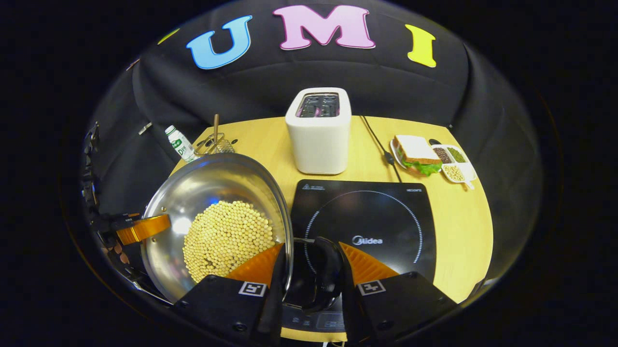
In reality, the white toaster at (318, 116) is 0.117 m wide.
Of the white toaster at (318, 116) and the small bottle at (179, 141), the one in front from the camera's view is the white toaster.
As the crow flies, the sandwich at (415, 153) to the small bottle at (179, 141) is 0.716 m.
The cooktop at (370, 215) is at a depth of 0.258 m.
